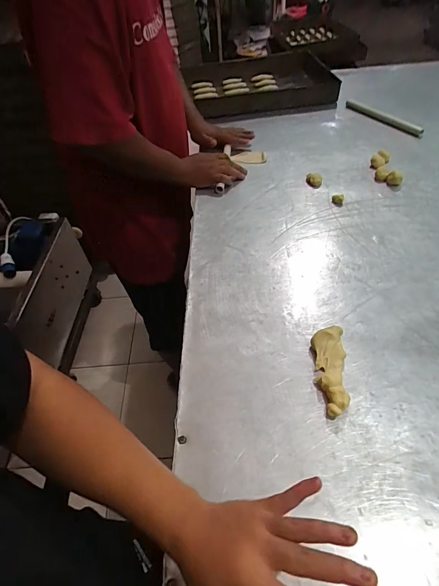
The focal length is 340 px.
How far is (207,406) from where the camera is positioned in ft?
1.551

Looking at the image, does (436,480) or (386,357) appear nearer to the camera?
(436,480)

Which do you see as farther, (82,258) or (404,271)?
(82,258)

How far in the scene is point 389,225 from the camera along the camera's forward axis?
2.291 ft

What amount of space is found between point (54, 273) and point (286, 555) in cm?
128.1

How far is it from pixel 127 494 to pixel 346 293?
443 millimetres

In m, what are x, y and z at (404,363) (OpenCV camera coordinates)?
(0.265, 0.100, 0.492)

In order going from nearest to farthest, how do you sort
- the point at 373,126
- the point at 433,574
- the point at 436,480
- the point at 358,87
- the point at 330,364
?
the point at 433,574, the point at 436,480, the point at 330,364, the point at 373,126, the point at 358,87

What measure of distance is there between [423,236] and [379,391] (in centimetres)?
35.6

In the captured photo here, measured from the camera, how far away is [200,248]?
67.7 cm

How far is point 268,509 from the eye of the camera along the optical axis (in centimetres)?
30.9

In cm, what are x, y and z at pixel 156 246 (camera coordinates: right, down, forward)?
(-29.6, -21.7, 162.2)

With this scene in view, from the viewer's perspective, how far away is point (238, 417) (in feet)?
1.508

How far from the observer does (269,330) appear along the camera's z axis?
548 mm

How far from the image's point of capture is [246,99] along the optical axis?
104.4cm

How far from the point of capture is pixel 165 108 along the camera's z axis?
726 millimetres

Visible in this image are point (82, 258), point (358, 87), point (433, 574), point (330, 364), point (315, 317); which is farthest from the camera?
point (82, 258)

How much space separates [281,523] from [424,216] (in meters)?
0.665

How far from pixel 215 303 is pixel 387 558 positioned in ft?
1.277

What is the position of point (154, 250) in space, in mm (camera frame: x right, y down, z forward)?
(-311, -201, 1643)

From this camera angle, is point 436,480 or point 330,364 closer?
point 436,480

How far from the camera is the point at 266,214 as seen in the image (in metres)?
0.738

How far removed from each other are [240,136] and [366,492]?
0.827m
